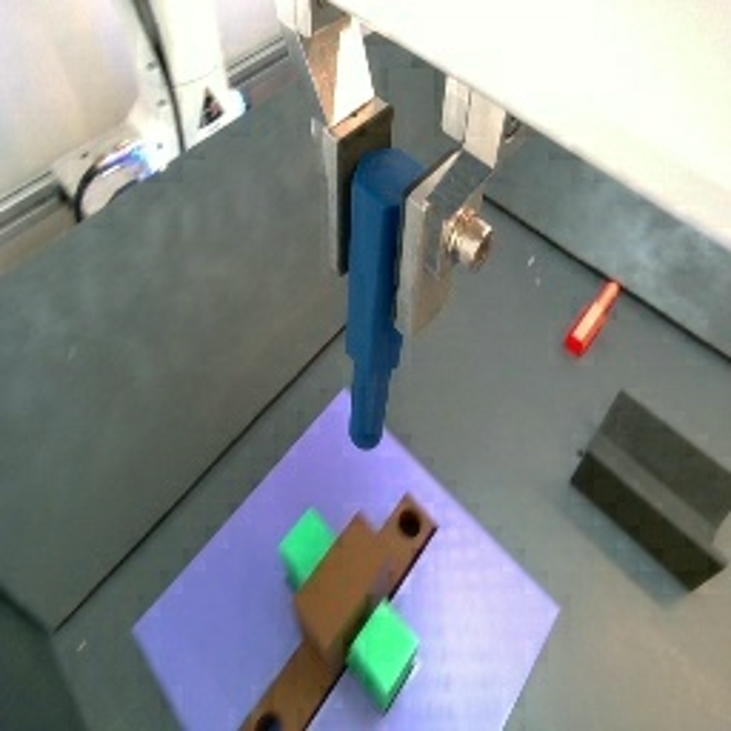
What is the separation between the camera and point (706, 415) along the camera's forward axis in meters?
0.482

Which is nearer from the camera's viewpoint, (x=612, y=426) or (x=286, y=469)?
(x=286, y=469)

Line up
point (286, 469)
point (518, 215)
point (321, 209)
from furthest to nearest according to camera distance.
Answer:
point (518, 215) → point (321, 209) → point (286, 469)

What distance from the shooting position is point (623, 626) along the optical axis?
1.252 ft

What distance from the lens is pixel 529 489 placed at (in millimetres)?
443

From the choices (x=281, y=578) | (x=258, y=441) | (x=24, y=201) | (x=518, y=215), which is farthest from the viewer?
(x=24, y=201)

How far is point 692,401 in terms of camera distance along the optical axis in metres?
0.490

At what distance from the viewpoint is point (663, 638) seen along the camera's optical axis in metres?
0.377

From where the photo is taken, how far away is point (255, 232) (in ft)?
1.552

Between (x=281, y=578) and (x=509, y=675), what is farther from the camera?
(x=281, y=578)

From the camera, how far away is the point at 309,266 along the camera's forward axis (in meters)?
0.511

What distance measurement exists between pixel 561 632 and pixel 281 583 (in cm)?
24.0

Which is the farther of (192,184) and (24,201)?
(24,201)

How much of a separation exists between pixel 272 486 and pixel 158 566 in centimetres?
12.7

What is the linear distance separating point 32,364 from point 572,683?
48.6 centimetres

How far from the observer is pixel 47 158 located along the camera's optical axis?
0.739m

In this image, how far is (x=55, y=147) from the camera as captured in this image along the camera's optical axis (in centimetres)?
74.3

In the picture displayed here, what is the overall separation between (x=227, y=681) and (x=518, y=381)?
36.9cm

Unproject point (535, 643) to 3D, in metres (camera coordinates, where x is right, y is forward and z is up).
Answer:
(0.131, 0.326, -0.152)

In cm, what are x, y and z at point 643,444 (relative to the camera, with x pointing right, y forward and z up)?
(28.8, 44.4, -5.7)

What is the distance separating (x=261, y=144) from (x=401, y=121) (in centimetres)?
20.1

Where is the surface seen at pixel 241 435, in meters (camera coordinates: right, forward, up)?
(-0.122, 0.474, -0.053)

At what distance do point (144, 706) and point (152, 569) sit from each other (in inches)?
3.35
